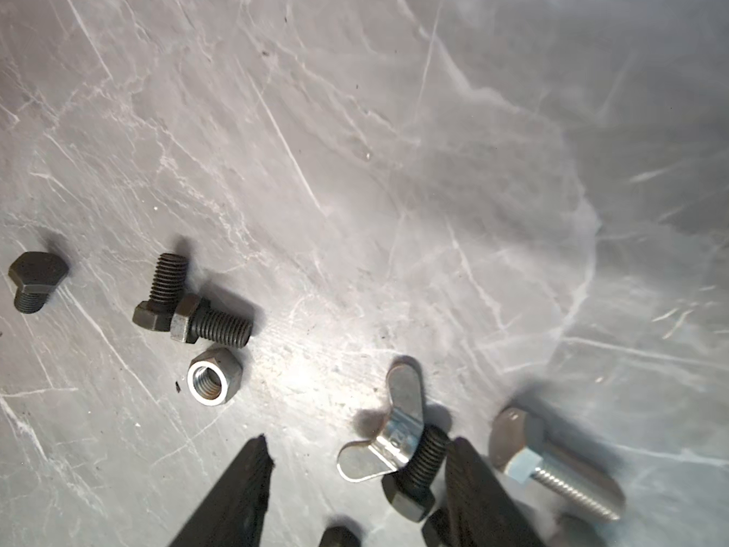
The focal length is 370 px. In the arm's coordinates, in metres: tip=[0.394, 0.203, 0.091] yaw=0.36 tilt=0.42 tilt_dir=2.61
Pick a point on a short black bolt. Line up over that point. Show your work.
Short black bolt: pixel (421, 462)
Going straight down, the gripper lands at: (398, 342)
Gap right in the image ≈ 0.012 m
Gap up in the image ≈ -0.046 m
Image right, in the arm's axes = (cos(yaw), sin(yaw)) = (cos(0.36), sin(0.36)) = (0.936, 0.352)
Image up, in the arm's axes = (-sin(yaw), cos(yaw)) = (-0.352, 0.936)
Move = gap right × image right + gap up × image up = 0.012 × (0.936, 0.352) + (-0.046) × (-0.352, 0.936) = (0.027, -0.039) m
Goal = tip + move = (0.394, 0.203) + (0.027, -0.039) = (0.421, 0.164) m
Distance to move = √(0.027² + (-0.039)²) = 0.047 m
Lined up to begin with (within 0.02 m)? 0.047 ≥ 0.02, so no
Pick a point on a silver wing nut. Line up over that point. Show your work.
Silver wing nut: pixel (384, 441)
Going straight down, the gripper lands at: (398, 342)
Gap right in the image ≈ -0.003 m
Gap up in the image ≈ -0.037 m
Image right, in the arm's axes = (cos(yaw), sin(yaw)) = (cos(0.36), sin(0.36)) = (0.936, 0.352)
Image up, in the arm's axes = (-sin(yaw), cos(yaw)) = (-0.352, 0.936)
Move = gap right × image right + gap up × image up = -0.003 × (0.936, 0.352) + (-0.037) × (-0.352, 0.936) = (0.010, -0.036) m
Goal = tip + move = (0.394, 0.203) + (0.010, -0.036) = (0.404, 0.167) m
Distance to move = √(0.010² + (-0.036)²) = 0.037 m
Lined up to begin with (within 0.02 m)? 0.037 ≥ 0.02, so no
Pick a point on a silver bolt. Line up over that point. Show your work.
Silver bolt: pixel (552, 474)
Going straight down, the gripper lands at: (398, 342)
Gap right in the image ≈ 0.064 m
Gap up in the image ≈ -0.038 m
Image right, in the arm's axes = (cos(yaw), sin(yaw)) = (cos(0.36), sin(0.36)) = (0.936, 0.352)
Image up, in the arm's axes = (-sin(yaw), cos(yaw)) = (-0.352, 0.936)
Move = gap right × image right + gap up × image up = 0.064 × (0.936, 0.352) + (-0.038) × (-0.352, 0.936) = (0.073, -0.013) m
Goal = tip + move = (0.394, 0.203) + (0.073, -0.013) = (0.467, 0.190) m
Distance to move = √(0.073² + (-0.013)²) = 0.074 m
Lined up to begin with (within 0.02 m)? 0.074 ≥ 0.02, so no
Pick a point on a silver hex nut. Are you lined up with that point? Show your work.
Silver hex nut: pixel (214, 381)
Going straight down, the gripper lands at: (398, 342)
Gap right in the image ≈ -0.092 m
Gap up in the image ≈ -0.025 m
Image right, in the arm's axes = (cos(yaw), sin(yaw)) = (cos(0.36), sin(0.36)) = (0.936, 0.352)
Image up, in the arm's axes = (-sin(yaw), cos(yaw)) = (-0.352, 0.936)
Move = gap right × image right + gap up × image up = -0.092 × (0.936, 0.352) + (-0.025) × (-0.352, 0.936) = (-0.077, -0.056) m
Goal = tip + move = (0.394, 0.203) + (-0.077, -0.056) = (0.317, 0.147) m
Distance to move = √((-0.077)² + (-0.056)²) = 0.095 m
Lined up (within 0.02 m)? 0.095 ≥ 0.02, so no
